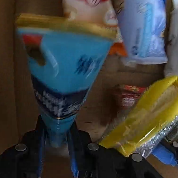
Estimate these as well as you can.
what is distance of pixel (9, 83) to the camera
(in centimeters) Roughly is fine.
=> 11
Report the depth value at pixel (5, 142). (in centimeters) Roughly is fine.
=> 11
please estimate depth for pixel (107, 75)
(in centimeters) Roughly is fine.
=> 15
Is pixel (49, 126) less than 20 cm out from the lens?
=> yes
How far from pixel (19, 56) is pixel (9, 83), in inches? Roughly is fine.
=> 1
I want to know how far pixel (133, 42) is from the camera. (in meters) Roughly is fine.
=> 0.11
